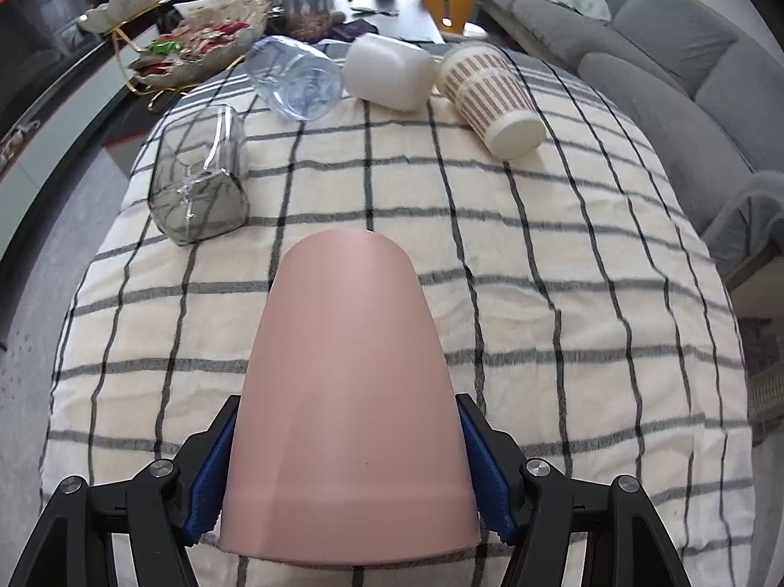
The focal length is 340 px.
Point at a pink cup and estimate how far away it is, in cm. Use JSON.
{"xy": [350, 396], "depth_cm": 7.8}
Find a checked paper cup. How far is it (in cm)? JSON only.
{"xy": [492, 95], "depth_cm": 19.2}
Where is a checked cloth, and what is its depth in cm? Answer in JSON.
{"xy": [535, 286], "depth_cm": 18.0}
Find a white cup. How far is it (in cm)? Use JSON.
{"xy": [388, 71], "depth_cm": 21.8}
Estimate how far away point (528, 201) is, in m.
0.208
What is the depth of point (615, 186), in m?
0.210
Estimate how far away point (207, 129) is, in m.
0.195
